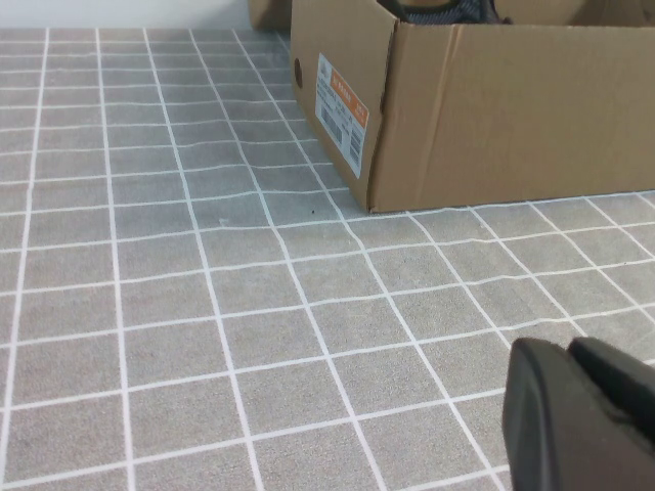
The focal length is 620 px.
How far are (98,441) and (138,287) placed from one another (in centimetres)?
9.9

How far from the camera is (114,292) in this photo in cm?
33.6

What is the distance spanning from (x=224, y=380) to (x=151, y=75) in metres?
0.381

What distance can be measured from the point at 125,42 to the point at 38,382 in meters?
0.461

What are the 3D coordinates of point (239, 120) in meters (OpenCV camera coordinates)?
(-0.070, -0.117, 0.520)

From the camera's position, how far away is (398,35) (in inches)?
13.55

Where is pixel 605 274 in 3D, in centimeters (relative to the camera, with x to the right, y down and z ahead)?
(17.5, 1.0, 39.1)

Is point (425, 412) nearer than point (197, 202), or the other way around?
point (425, 412)

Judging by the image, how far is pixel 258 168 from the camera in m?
0.457

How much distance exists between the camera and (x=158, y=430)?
268 millimetres

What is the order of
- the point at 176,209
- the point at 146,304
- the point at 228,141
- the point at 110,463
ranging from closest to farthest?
the point at 110,463 → the point at 146,304 → the point at 176,209 → the point at 228,141

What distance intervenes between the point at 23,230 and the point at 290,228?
15.9cm

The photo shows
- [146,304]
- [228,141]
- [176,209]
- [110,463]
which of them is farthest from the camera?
[228,141]

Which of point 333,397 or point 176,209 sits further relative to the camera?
point 176,209

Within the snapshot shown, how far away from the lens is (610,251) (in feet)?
1.355

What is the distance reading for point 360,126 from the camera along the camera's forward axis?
15.94 inches

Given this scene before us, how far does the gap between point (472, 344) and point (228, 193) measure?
19.5 centimetres

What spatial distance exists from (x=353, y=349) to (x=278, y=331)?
40 millimetres

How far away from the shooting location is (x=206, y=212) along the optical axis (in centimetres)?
40.4

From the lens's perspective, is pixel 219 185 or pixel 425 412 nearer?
pixel 425 412

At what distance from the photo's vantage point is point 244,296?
1.122 feet

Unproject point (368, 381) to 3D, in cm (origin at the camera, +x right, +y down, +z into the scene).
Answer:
(2.2, 5.9, 30.1)

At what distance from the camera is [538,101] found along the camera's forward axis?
0.400m
